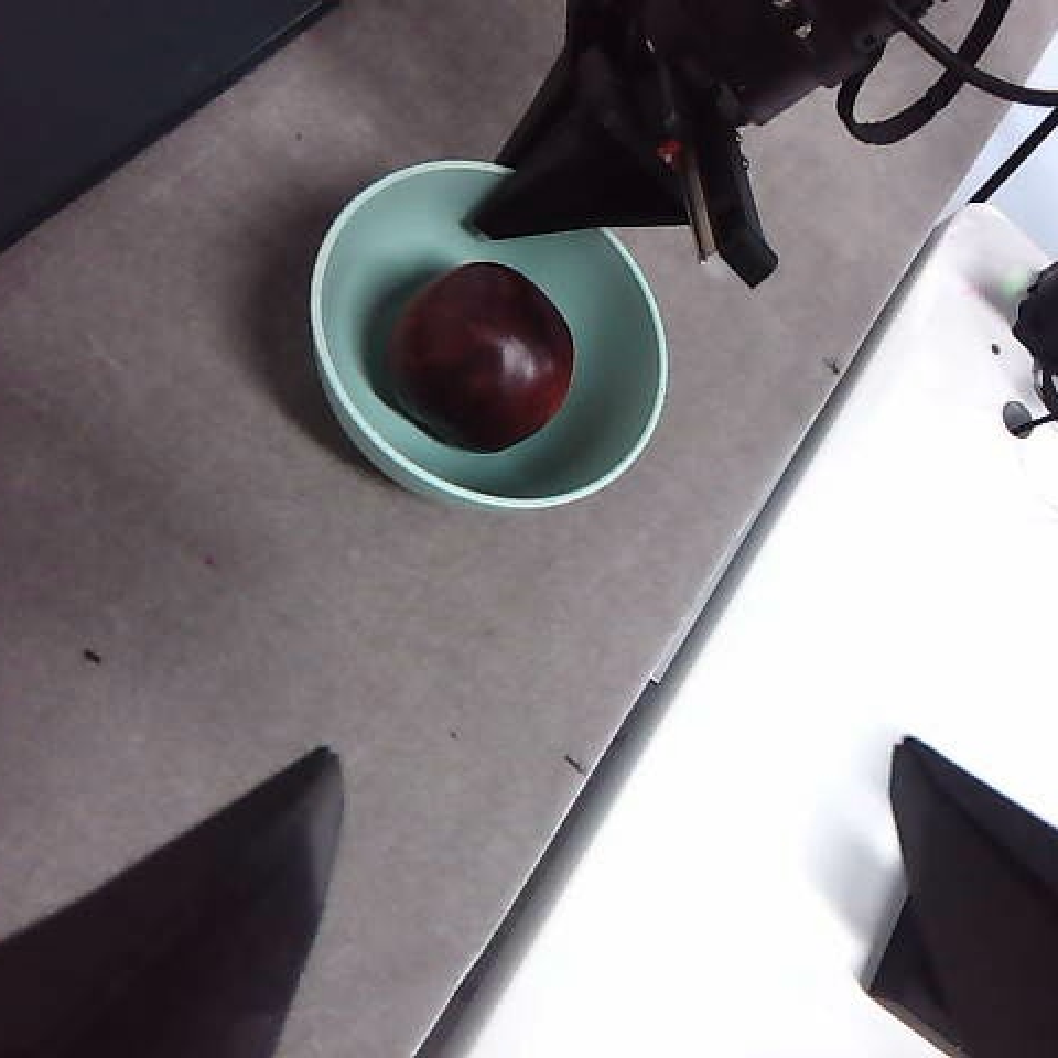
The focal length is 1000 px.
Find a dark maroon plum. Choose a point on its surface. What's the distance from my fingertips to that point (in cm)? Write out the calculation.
Where the fingertips would meet: at (628, 771), depth ≈ 12.3 cm
Dark maroon plum: at (479, 347), depth ≈ 31.4 cm
Ahead = object depth - fingertip depth = 31.4 - 12.3 = 19.1 cm
Right of the fingertips ≈ -4.5 cm
Down from the fingertips ≈ -8.7 cm
Total distance = sqrt(ahead^2 + right^2 + down^2) = sqrt(19.1^2 + (-4.5)^2 + (-8.7)^2) = 21.5 cm
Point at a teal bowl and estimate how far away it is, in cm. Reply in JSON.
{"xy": [406, 232], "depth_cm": 34.4}
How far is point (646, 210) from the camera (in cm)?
33.0
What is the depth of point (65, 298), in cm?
31.9
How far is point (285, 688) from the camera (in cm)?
32.0
